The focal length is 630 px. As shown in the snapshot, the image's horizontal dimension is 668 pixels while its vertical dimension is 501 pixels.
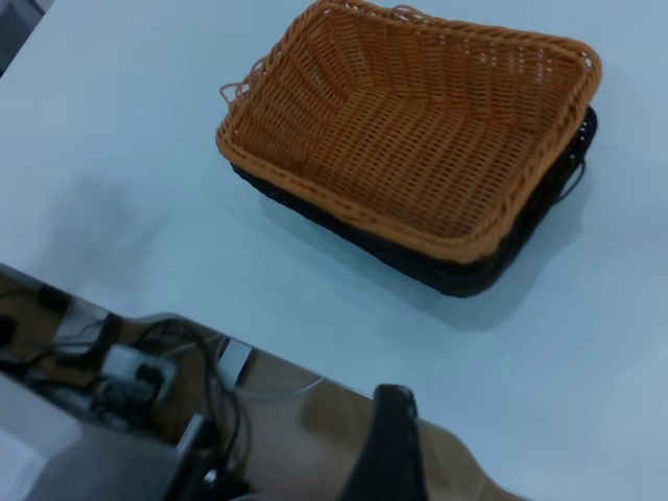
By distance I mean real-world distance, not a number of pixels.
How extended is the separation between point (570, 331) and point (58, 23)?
0.811 meters

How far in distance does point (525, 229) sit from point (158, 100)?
0.509 metres

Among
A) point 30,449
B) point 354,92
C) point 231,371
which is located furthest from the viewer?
point 231,371

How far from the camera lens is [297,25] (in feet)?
2.028

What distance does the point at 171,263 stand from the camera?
70.0 cm

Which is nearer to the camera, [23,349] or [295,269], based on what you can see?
[295,269]

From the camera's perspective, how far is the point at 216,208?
2.342 feet

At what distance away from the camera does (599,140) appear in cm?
61.6

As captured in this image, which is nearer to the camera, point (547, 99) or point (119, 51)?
point (547, 99)

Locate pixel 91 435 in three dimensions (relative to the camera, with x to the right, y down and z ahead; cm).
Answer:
(-41.2, 31.2, 111.2)

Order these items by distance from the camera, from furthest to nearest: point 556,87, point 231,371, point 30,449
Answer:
point 231,371 → point 30,449 → point 556,87

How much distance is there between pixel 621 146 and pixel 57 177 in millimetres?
646

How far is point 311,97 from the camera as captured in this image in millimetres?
650

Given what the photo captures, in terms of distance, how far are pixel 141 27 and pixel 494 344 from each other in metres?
0.637

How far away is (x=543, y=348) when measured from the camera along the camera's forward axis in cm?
55.3

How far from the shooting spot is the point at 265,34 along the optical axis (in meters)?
0.798

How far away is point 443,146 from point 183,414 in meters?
1.226

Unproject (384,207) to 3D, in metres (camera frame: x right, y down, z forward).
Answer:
(0.052, -0.045, 0.586)

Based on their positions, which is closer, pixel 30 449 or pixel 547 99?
pixel 547 99

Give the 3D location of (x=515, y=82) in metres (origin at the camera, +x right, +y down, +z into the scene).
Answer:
(0.155, -0.145, 0.533)

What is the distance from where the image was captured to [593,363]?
537 millimetres

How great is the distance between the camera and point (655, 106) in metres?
0.613

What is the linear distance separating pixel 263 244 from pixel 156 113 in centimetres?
25.3
